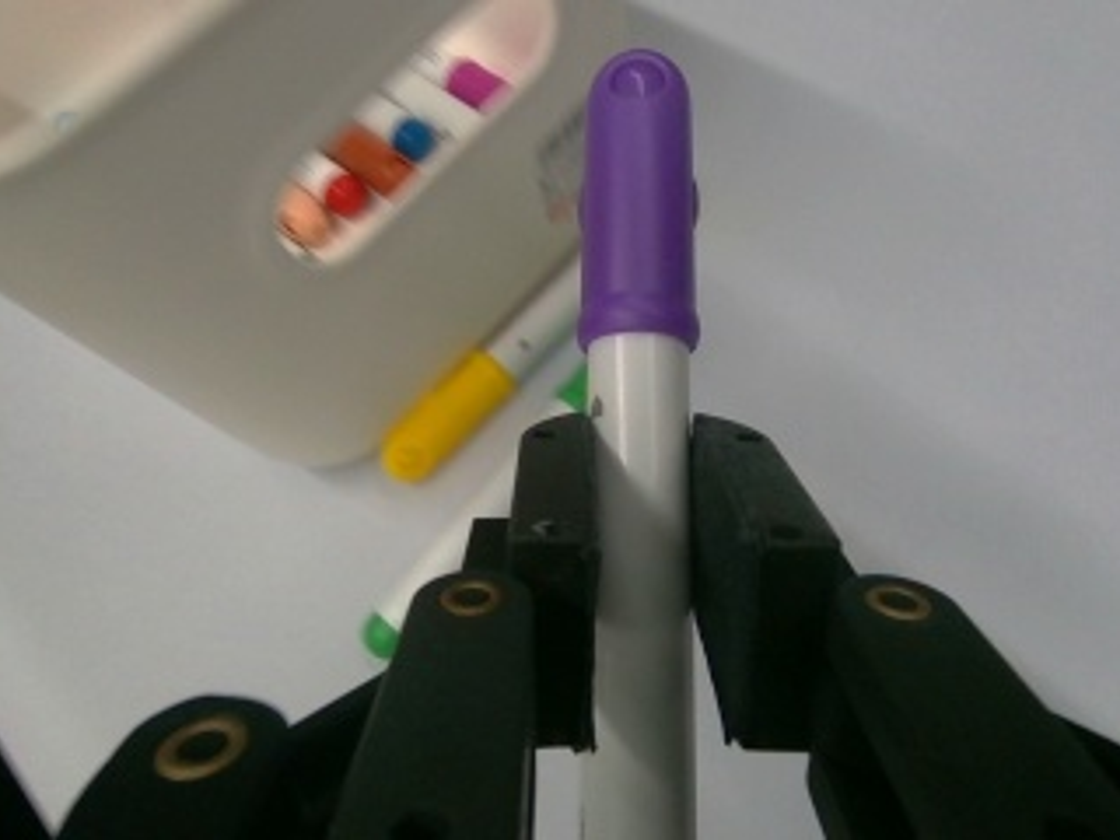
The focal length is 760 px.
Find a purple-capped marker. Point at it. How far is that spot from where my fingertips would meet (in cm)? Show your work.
Where the fingertips would meet: pixel (623, 464), depth ≈ 11.2 cm
Purple-capped marker: pixel (638, 201), depth ≈ 10.8 cm
Forward = object depth − fingertip depth = 10.8 − 11.2 = -0.4 cm
Right of the fingertips ≈ 0.2 cm
Down from the fingertips ≈ -3.8 cm
Distance = √(forward² + right² + down²) = √((-0.4)² + 0.2² + (-3.8)²) = 3.8 cm
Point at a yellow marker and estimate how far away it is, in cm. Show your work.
Position in the image: (453, 411)
Edge pixels: (466, 357), (505, 397)
Size in pixels = √((505 − 466)² + (397 − 357)²) = 56 px
Real size ≈ 1.7 cm
Depth = focal length × real size ÷ size in pixels = 760 × 1.7 ÷ 56 = 23.1 cm
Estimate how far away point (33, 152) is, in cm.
11.1
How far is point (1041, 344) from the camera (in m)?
0.23
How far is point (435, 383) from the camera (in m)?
0.24
